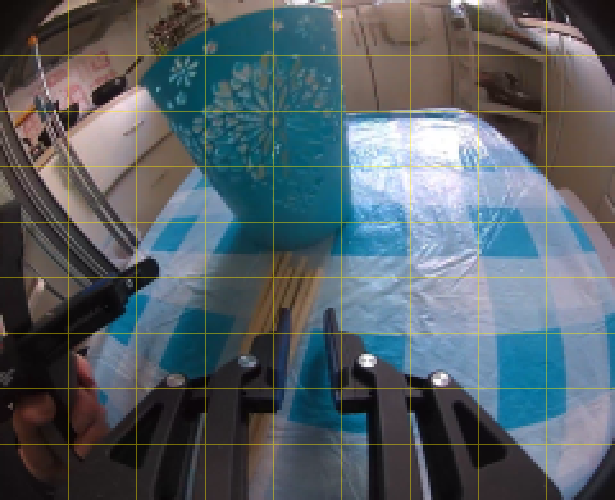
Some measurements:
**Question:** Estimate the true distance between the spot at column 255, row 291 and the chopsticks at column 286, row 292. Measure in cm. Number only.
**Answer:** 2.6

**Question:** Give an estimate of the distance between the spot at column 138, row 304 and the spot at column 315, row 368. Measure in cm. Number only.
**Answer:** 18.8

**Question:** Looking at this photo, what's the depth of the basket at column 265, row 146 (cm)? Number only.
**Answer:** 11.5

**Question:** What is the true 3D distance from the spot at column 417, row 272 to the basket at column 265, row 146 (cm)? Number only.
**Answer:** 11.9

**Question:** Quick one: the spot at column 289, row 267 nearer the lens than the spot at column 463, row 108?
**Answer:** Yes

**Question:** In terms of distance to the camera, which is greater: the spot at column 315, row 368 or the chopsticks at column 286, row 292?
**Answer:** chopsticks at column 286, row 292

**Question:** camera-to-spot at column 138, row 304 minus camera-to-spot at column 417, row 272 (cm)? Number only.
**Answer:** 4.8

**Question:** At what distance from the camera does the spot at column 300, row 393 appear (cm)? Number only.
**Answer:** 11.2

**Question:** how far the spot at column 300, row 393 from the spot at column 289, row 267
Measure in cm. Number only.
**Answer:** 8.7

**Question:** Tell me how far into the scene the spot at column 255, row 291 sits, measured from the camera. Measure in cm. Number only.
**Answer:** 16.6

